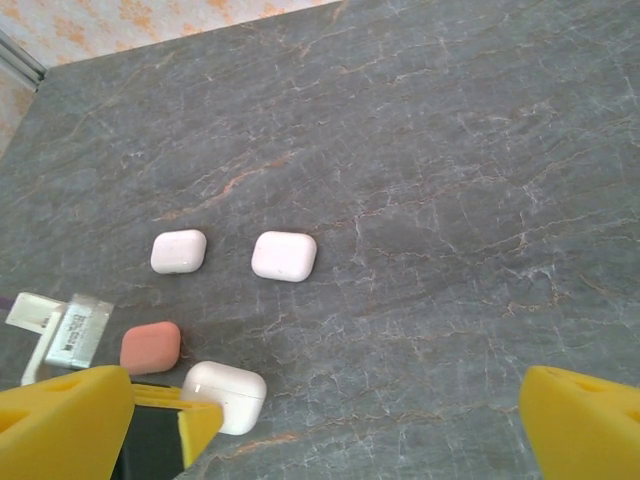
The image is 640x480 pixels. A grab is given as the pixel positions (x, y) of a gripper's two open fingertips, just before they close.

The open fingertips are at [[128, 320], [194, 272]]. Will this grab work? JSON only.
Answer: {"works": false, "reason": "finger_hits_object"}

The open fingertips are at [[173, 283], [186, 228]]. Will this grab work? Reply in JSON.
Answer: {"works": true}

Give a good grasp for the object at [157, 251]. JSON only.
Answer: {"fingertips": [[176, 284], [189, 227]]}

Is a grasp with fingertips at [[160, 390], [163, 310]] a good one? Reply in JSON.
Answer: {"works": true}

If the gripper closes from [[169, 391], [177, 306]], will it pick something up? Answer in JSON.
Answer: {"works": true}

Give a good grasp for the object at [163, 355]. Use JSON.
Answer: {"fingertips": [[153, 386], [159, 316]]}

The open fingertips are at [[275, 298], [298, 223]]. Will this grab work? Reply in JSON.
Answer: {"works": true}

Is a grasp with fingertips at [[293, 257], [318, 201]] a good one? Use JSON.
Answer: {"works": false, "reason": "finger_hits_object"}

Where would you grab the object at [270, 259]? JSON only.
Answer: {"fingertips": [[278, 293], [295, 228]]}

